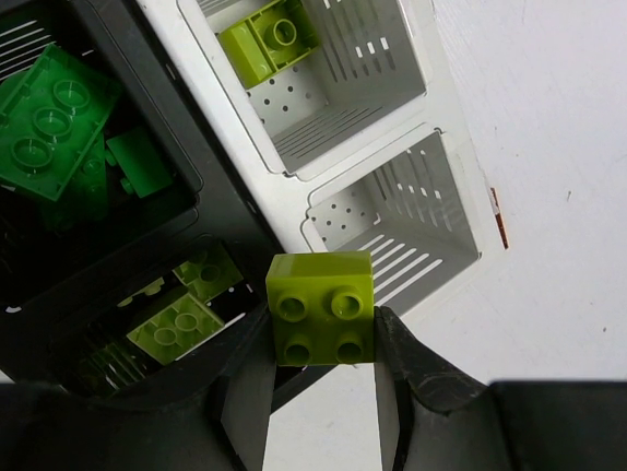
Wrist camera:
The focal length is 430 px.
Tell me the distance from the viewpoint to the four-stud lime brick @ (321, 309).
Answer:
135 mm
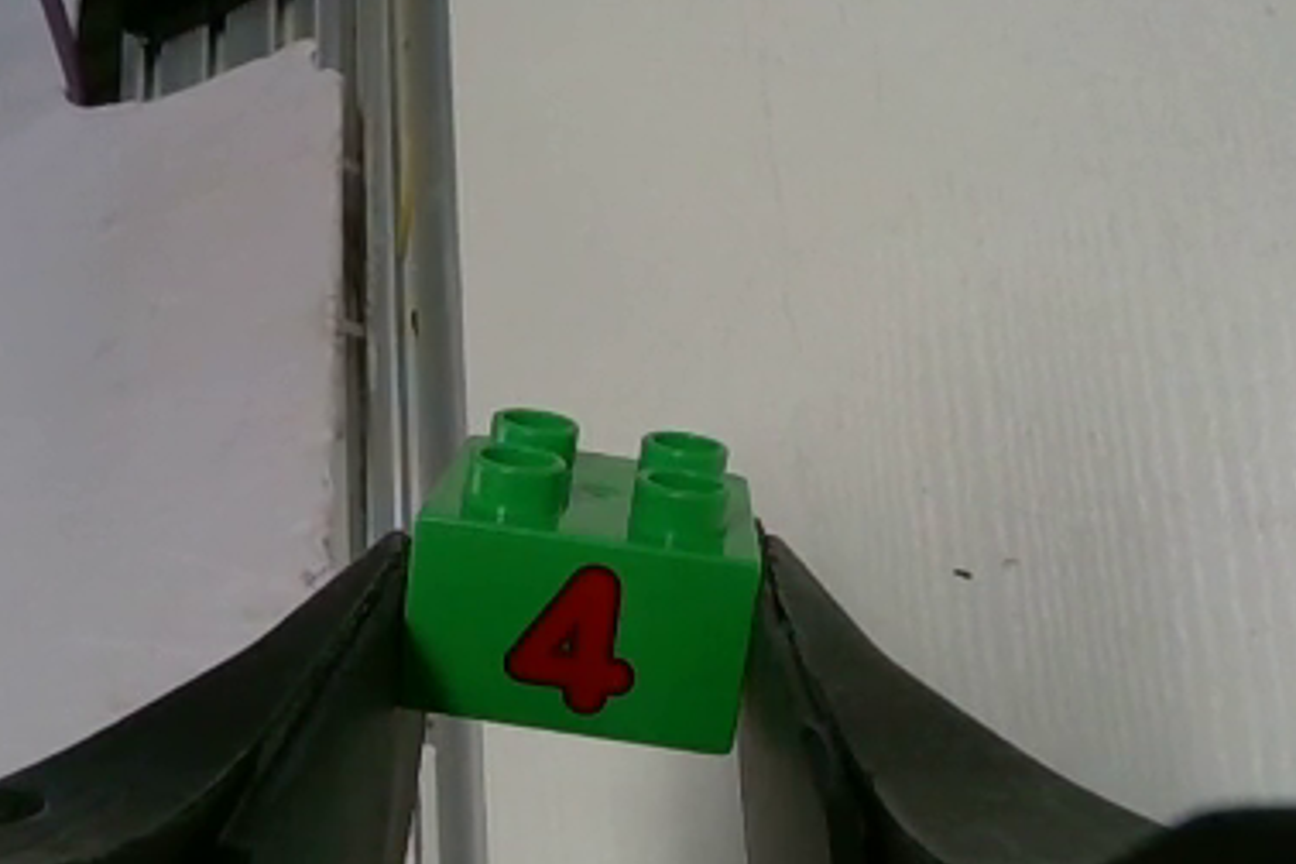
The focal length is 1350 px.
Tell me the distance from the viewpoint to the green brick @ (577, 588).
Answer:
122 mm
